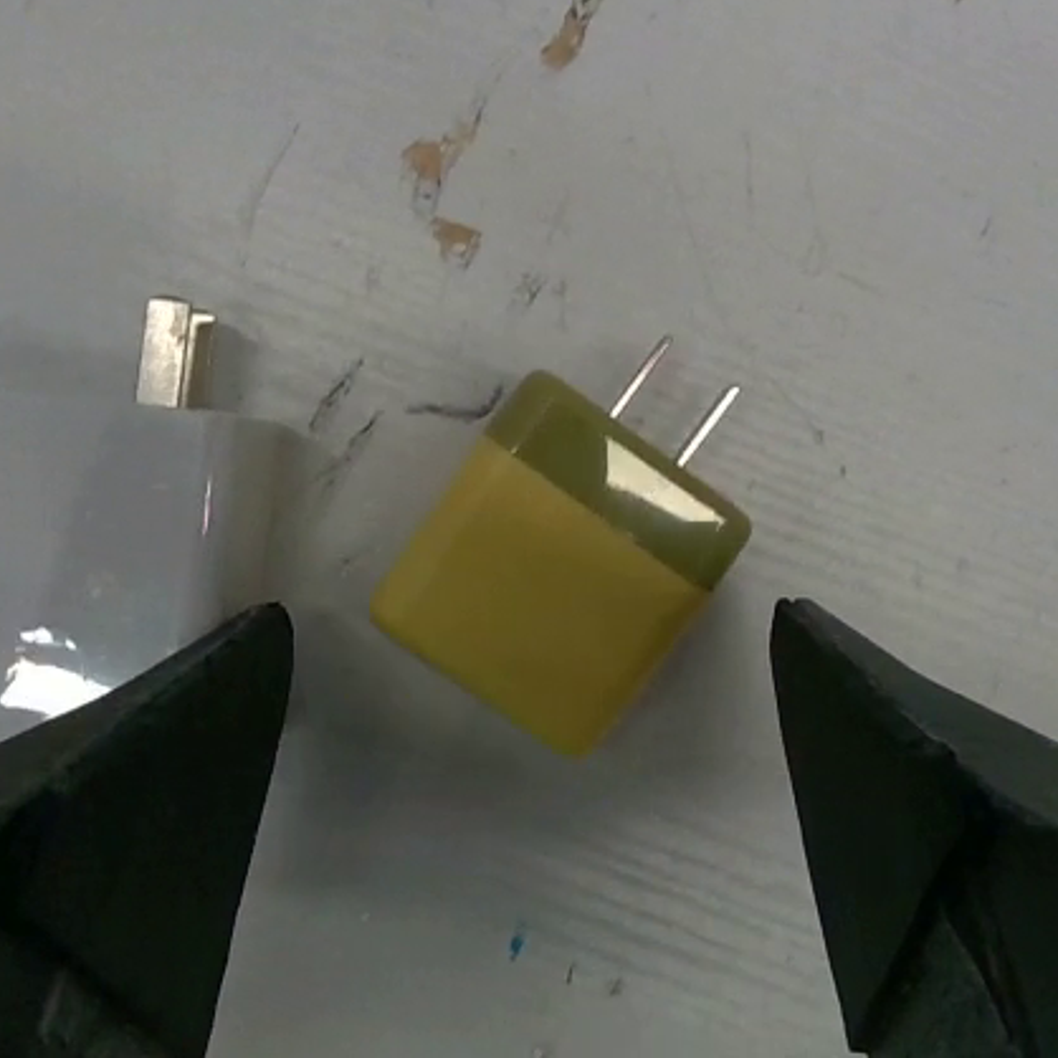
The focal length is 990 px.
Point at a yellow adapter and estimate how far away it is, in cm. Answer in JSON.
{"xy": [575, 550], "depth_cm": 13.9}
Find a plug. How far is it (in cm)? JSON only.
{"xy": [29, 545], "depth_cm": 14.0}
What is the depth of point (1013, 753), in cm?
8.8
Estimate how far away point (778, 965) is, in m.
0.166
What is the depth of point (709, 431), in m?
0.167
